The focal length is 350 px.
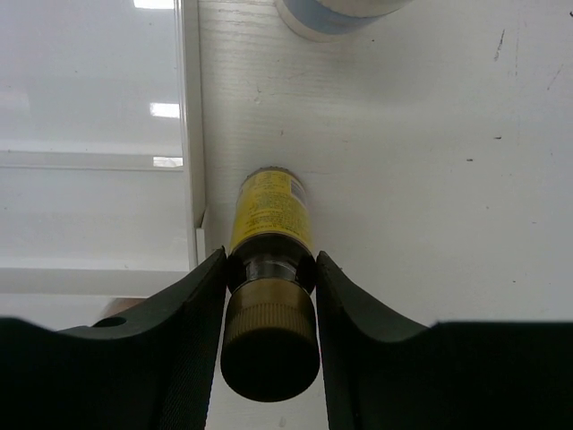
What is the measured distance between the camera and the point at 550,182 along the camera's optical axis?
24.1cm

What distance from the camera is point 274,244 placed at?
13.5cm

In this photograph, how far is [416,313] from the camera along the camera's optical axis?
0.28 meters

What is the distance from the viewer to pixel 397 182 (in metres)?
0.24

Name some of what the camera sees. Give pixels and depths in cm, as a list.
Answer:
- tiny yellow dark-capped bottle [269,210]: 16.1 cm
- white blue-labelled bottle [338,17]: 12.5 cm

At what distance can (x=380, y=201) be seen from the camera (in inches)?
9.45

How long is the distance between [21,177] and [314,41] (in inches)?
7.84

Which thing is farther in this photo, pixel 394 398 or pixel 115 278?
pixel 115 278

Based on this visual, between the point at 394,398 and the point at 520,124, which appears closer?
the point at 394,398

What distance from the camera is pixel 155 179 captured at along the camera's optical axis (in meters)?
0.22

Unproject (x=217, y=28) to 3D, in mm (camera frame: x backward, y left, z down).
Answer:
(-196, 39, -108)

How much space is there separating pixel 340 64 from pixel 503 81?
10.3 cm

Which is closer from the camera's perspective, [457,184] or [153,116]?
[153,116]

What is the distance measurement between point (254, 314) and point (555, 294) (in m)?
0.28

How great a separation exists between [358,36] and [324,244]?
133mm

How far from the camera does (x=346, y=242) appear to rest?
25.0cm

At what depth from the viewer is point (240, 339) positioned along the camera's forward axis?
0.321ft

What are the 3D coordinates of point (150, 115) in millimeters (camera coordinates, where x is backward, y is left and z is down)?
(-208, 81, -63)
